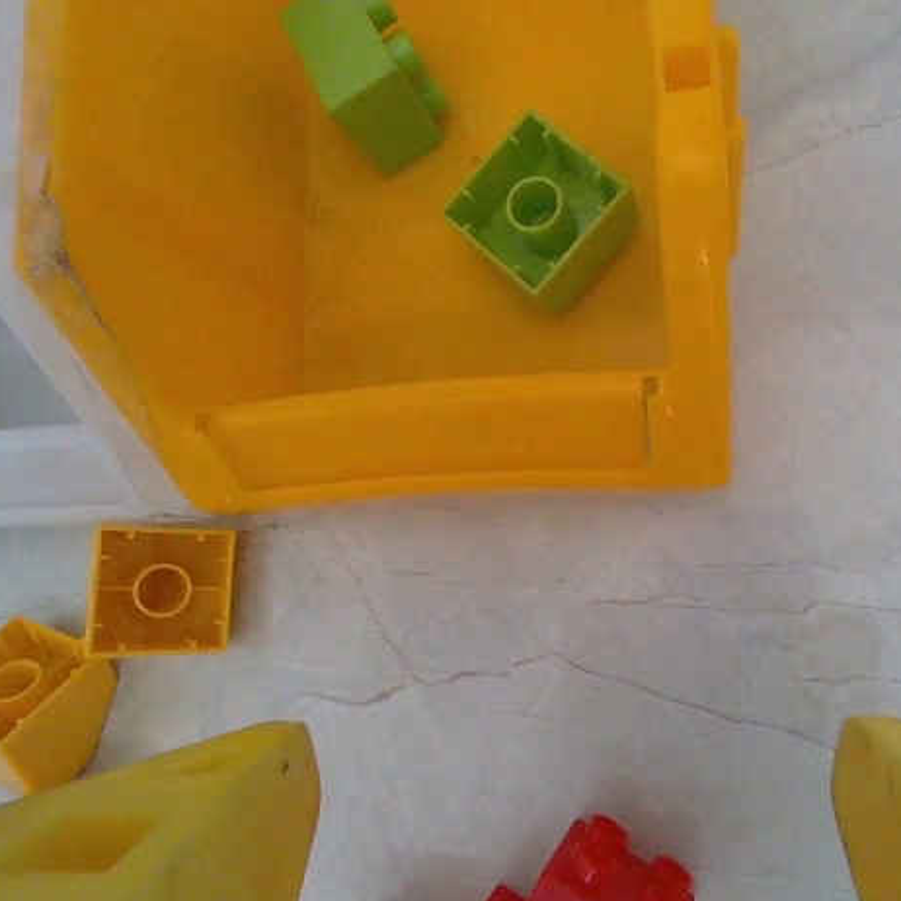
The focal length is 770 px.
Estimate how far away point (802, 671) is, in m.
0.171
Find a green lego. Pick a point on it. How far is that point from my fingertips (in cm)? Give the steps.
Where the fingertips would meet: at (572, 759), depth ≈ 9.3 cm
Green lego: at (541, 205), depth ≈ 17.6 cm
Ahead = object depth - fingertip depth = 17.6 - 9.3 = 8.3 cm
Right of the fingertips ≈ -0.6 cm
Down from the fingertips ≈ -9.6 cm
Distance = √(ahead² + right² + down²) = √(8.3² + (-0.6)² + (-9.6)²) = 12.7 cm
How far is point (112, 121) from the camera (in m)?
0.143
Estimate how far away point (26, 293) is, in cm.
13.5
